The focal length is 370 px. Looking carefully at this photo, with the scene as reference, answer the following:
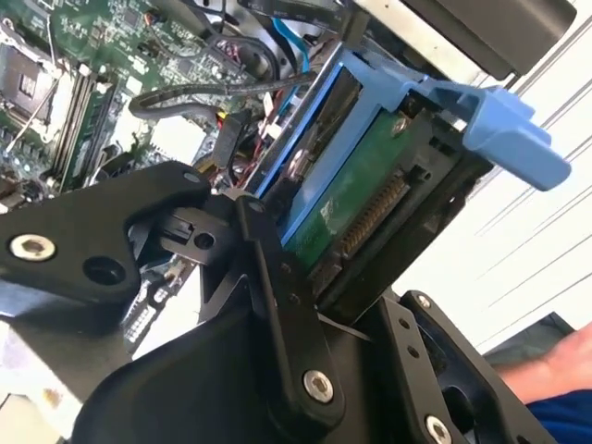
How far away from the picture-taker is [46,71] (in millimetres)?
353

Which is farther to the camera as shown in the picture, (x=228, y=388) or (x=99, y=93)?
(x=99, y=93)

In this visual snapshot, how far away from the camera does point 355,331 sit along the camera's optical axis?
0.101 m

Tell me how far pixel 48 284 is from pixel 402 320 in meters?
0.084

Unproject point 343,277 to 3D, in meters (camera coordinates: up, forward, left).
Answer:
(-0.016, 0.102, -0.014)

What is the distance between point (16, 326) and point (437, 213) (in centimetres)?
9.0

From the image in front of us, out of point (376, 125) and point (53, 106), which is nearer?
point (376, 125)

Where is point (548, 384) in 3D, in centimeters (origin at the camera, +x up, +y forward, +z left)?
(-26.2, 57.8, -40.5)

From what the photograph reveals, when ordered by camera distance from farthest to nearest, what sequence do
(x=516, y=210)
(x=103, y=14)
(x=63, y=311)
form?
(x=516, y=210), (x=103, y=14), (x=63, y=311)

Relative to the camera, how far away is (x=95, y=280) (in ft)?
0.236

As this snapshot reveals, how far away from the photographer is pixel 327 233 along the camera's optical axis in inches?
4.30

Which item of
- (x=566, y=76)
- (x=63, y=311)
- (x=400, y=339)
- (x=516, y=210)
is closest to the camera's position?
(x=63, y=311)

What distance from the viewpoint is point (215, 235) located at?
10.7 cm

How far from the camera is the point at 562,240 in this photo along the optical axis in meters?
0.370

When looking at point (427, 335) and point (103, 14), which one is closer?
point (427, 335)

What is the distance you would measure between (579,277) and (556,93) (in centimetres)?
20.5

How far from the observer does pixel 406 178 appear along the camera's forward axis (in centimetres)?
9.2

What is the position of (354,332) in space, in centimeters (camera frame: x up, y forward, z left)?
(-3.1, 10.1, -1.7)

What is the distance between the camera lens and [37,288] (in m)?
0.060

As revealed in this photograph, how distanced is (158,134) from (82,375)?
33.3cm

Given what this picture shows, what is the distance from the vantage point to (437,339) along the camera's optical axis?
0.355 feet

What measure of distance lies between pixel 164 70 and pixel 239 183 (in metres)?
0.137

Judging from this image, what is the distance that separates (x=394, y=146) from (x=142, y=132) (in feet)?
1.098
